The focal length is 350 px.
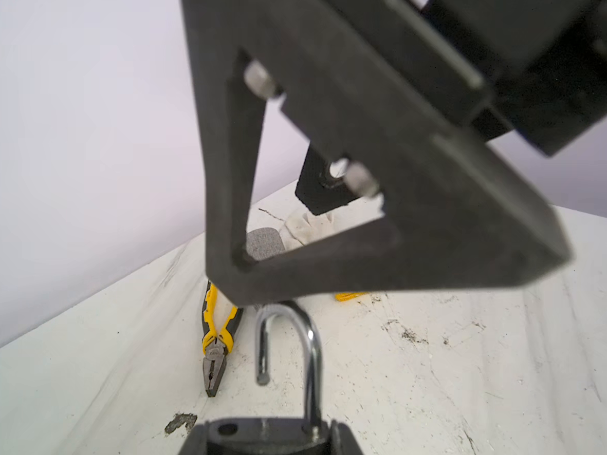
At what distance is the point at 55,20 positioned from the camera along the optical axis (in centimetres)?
39.8

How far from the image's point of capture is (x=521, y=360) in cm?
35.3

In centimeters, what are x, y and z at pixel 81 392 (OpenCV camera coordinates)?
(-24.8, 17.2, 35.6)

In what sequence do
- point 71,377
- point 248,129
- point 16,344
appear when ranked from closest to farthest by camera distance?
point 248,129 < point 71,377 < point 16,344

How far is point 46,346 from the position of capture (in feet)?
1.36

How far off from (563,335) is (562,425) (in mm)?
102

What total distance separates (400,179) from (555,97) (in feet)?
0.13

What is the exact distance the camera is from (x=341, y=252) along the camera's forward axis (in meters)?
0.07

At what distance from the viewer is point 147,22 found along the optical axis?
0.47 m

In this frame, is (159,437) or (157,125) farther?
(157,125)

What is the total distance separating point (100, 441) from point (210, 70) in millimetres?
381

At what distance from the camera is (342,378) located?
0.35 meters

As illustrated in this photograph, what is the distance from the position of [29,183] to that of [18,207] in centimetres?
3.3

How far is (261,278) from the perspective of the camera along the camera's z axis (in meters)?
0.09

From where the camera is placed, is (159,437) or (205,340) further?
(205,340)

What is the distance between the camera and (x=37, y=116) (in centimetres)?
40.9

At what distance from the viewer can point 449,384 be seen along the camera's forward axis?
0.34m

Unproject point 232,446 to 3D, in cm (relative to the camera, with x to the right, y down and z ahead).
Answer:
(-1.8, 5.0, 8.1)

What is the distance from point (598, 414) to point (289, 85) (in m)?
0.39

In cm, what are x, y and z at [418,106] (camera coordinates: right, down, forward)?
(1.4, -1.4, 4.4)

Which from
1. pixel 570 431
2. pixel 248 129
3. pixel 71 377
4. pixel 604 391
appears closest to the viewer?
pixel 248 129

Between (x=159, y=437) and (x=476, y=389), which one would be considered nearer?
(x=159, y=437)

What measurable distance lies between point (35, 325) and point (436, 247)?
598 mm
